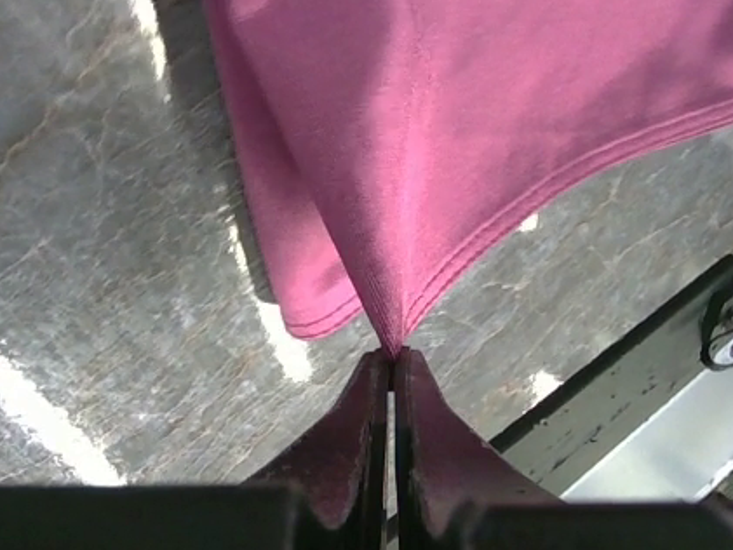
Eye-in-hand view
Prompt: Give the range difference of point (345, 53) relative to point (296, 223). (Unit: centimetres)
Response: About -2.3 cm.

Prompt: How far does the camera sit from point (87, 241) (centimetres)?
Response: About 14.0 cm.

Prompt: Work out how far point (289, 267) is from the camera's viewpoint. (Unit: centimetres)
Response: About 17.2 cm.

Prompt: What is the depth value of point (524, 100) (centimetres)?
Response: About 19.3 cm.

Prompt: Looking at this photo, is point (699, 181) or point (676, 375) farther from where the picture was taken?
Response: Point (676, 375).

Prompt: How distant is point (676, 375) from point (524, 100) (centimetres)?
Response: About 32.3 cm.

